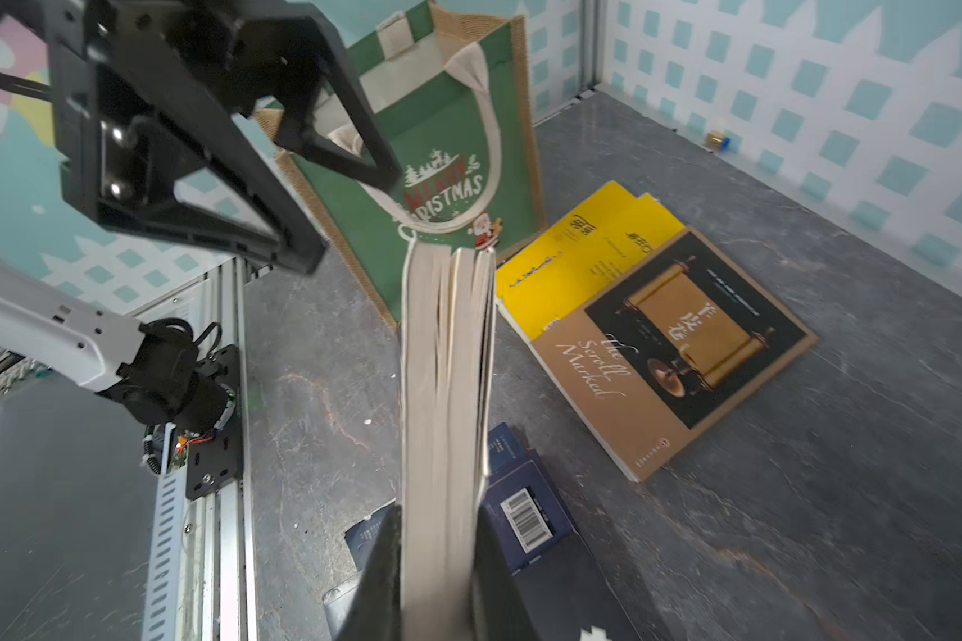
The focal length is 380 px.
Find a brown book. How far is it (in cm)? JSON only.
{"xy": [683, 336], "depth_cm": 35.8}
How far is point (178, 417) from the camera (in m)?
0.440
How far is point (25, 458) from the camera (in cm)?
56.1
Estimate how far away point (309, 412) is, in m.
0.470
